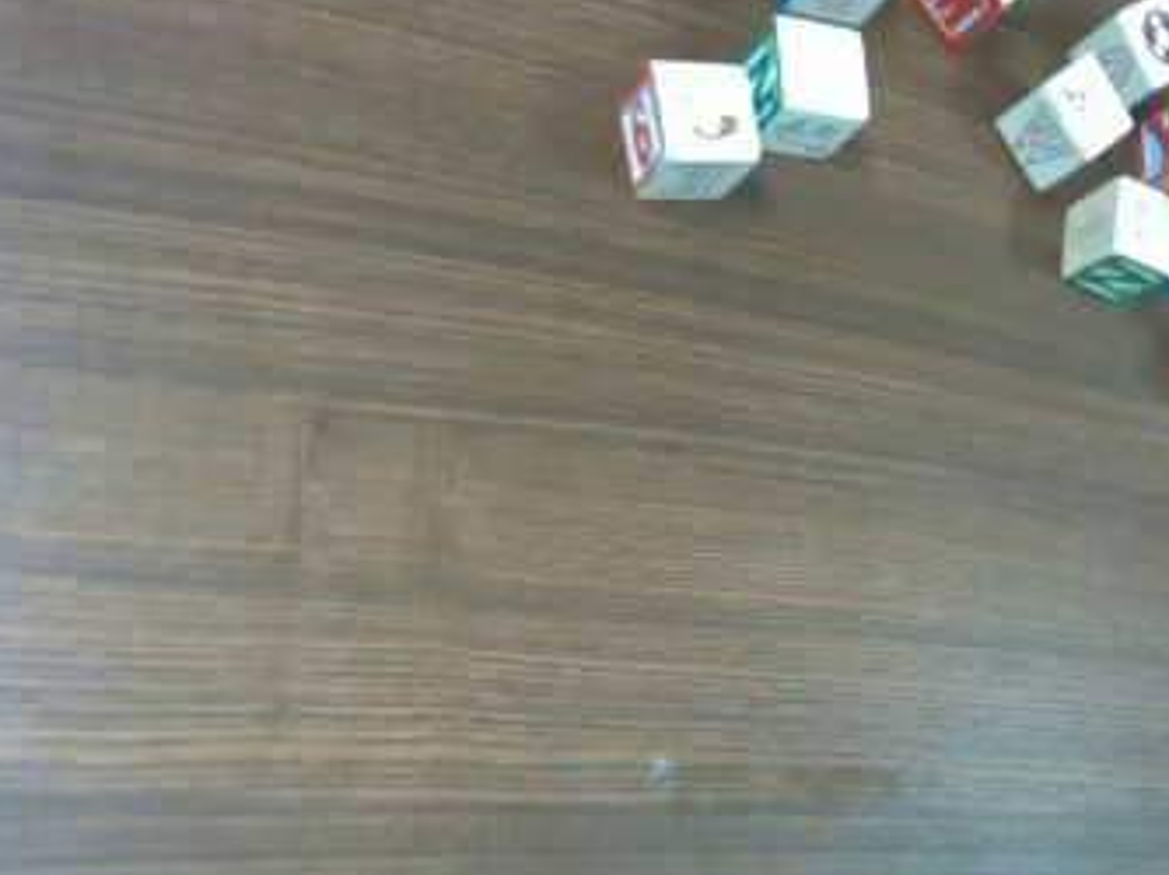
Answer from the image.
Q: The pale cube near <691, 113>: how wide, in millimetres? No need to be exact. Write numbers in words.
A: Forty millimetres
